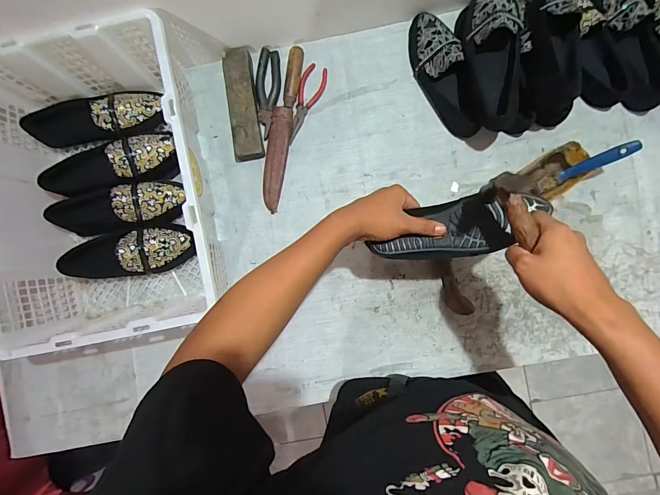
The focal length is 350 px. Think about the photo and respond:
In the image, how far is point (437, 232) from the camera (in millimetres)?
487

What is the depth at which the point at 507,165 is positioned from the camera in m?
0.666

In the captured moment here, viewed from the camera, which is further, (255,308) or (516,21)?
(516,21)

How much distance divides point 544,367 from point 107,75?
66.11 inches

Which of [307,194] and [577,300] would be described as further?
[307,194]

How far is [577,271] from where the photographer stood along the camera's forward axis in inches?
14.06

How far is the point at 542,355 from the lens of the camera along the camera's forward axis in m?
0.646

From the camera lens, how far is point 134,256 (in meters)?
0.621

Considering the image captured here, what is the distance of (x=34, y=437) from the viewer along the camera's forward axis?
702 mm

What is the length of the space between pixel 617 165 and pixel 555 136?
0.122 meters

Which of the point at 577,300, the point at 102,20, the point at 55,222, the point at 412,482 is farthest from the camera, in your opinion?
the point at 55,222

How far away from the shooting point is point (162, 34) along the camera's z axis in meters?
0.538

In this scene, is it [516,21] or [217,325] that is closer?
[217,325]

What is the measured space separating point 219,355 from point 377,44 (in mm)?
629

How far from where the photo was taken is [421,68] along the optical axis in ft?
2.144

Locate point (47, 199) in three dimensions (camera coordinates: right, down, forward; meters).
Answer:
(-0.535, -0.091, 0.669)

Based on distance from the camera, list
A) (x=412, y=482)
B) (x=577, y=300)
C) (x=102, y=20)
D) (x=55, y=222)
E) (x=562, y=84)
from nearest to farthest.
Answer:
(x=412, y=482)
(x=577, y=300)
(x=102, y=20)
(x=562, y=84)
(x=55, y=222)

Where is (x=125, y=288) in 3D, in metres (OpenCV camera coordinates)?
(-0.405, 0.082, 0.698)

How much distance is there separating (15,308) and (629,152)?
41.09 inches

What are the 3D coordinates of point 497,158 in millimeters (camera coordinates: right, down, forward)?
(319, -169, 668)

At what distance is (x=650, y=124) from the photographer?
65.3 cm

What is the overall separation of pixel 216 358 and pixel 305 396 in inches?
14.21

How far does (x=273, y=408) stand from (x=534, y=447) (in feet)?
1.551
